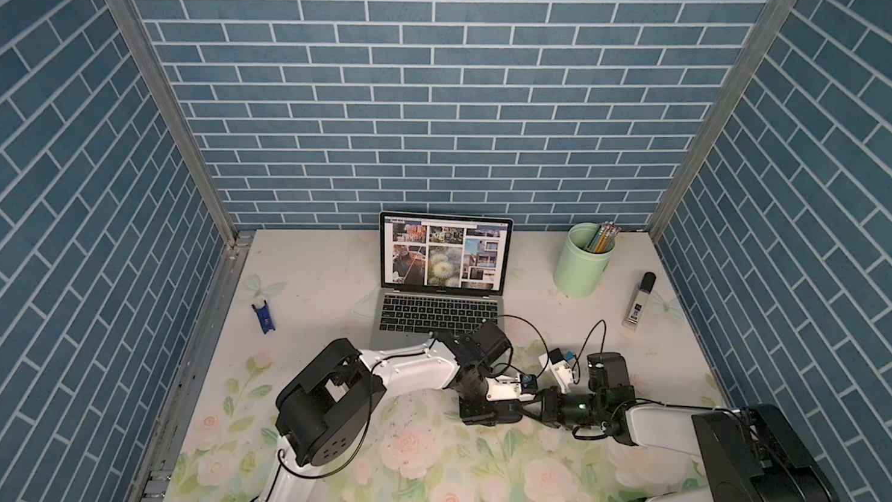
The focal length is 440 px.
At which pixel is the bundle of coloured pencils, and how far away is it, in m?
(603, 240), 1.006 m
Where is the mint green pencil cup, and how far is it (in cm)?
(579, 273), 105.9 cm
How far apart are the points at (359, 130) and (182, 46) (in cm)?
37.8
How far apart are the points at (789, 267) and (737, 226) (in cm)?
16.4
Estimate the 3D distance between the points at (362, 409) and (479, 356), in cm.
29.0
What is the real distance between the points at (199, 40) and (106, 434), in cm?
75.8
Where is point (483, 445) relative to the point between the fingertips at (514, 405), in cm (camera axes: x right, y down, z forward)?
-6.4, 7.1, -1.8
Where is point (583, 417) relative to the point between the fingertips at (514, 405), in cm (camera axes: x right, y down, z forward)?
10.3, -0.8, -9.5
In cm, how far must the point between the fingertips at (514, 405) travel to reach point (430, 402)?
17.0
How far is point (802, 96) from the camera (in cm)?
78.3
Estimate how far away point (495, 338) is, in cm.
75.3
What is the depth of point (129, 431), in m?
0.846
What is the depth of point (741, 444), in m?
0.471
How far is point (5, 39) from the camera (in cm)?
59.5
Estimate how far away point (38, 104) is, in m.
0.648
